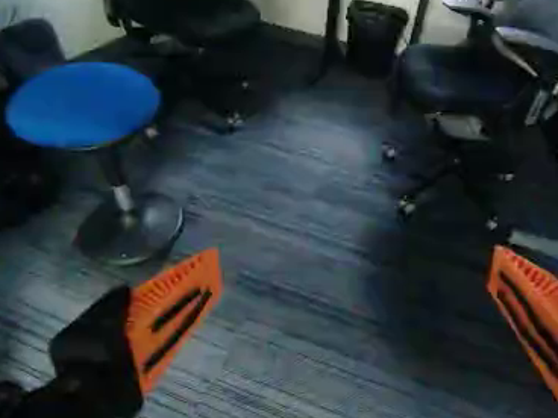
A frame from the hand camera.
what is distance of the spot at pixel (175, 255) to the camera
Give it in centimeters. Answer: 130.6
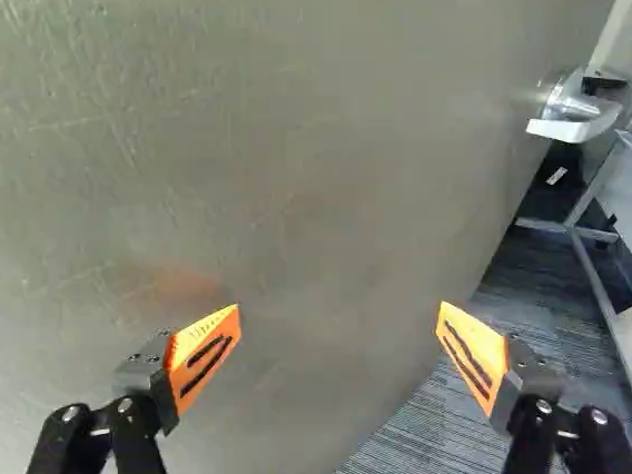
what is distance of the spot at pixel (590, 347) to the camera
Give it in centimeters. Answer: 101.8
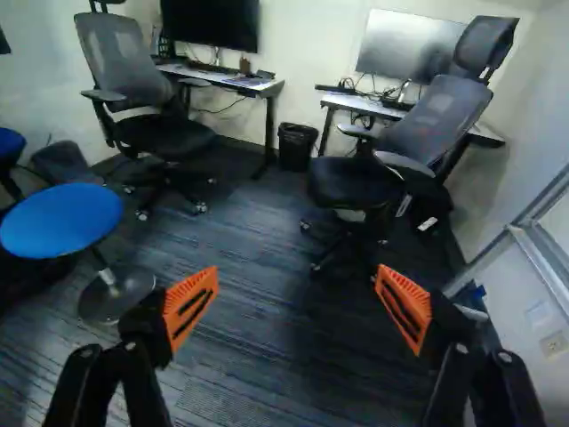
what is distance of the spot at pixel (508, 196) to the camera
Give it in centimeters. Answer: 118.6
